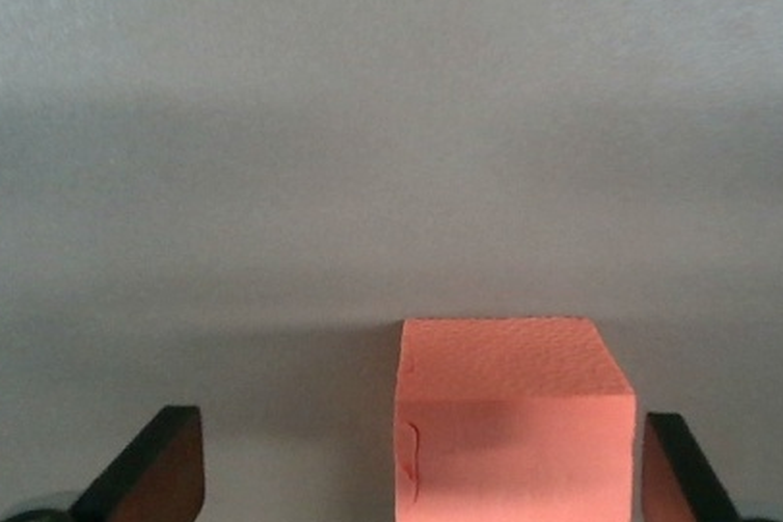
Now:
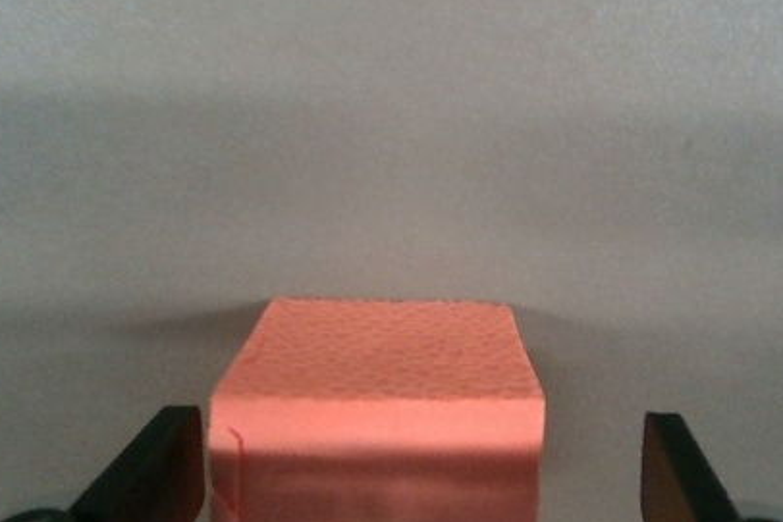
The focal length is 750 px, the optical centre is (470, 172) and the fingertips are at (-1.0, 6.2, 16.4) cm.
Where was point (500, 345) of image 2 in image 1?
[591, 353]
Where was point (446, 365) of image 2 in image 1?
[555, 369]
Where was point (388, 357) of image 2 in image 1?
[510, 365]
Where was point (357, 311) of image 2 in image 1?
[474, 327]
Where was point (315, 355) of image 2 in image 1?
[455, 364]
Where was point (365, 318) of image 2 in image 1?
[482, 334]
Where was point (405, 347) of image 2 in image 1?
[520, 356]
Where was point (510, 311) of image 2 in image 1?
[592, 323]
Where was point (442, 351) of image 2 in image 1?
[549, 359]
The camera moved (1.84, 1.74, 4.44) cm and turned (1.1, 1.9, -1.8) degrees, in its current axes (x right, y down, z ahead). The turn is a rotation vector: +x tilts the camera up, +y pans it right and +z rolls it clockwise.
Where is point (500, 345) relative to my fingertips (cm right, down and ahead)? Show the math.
In image 1: (591, 353)
Lens distortion: small
Corrected for the turn = (591, 353) rotated by (-1.1, -1.9, 1.8) degrees = (560, 371)
Disparity in x = 560 - 500 = 60 px
Pixels from centre = 560 - 470 = 90 px
Depth = (focal length · move right - pixels from centre · move ahead) / disparity = (750 · 1.84 - 90 · 4.44) / 60 = (1380 - 399.6) / 60 = 980.4 / 60 = 16.3 cm
Right of the camera = (x - centre x) · depth / focal length = (500 - 470) · 16.3 / 750 = 0.7 cm
Down from the camera = (y - centre y) · depth / focal length = (345 - 172) · 16.3 / 750 = 3.8 cm
Offset = (right, down, depth) - fingertips = (0.7, 3.8, 16.3) - (-1.0, 6.2, 16.4) = (1.7, -2.4, -0.1) cm
If I closed now, would that point be between the fingertips? no
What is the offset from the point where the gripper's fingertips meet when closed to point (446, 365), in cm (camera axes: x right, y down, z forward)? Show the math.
In image 1: (555, 369)
Lens distortion: small
Corrected for the turn = (555, 369) rotated by (-1.1, -1.9, 1.8) degrees = (524, 386)
Disparity in x = 524 - 446 = 78 px
Pixels from centre = 524 - 470 = 54 px
Depth = (focal length · move right - pixels from centre · move ahead) / disparity = (750 · 1.84 - 54 · 4.44) / 78 = (1380 - 239.76) / 78 = 1140.24 / 78 = 14.6 cm
Right of the camera = (x - centre x) · depth / focal length = (446 - 470) · 14.6 / 750 = -0.5 cm
Down from the camera = (y - centre y) · depth / focal length = (365 - 172) · 14.6 / 750 = 3.8 cm
Offset = (right, down, depth) - fingertips = (-0.5, 3.8, 14.6) - (-1.0, 6.2, 16.4) = (0.5, -2.4, -1.8) cm
If I closed now, would that point be between the fingertips? no
